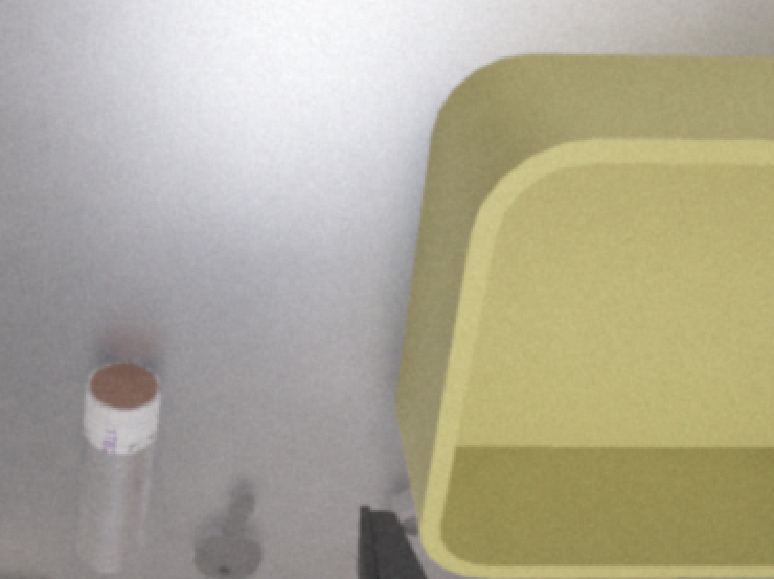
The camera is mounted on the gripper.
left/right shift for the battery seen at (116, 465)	Left: 1.1 inches
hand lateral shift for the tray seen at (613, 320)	Right: 4.5 inches
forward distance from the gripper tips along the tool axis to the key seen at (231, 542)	4.3 inches
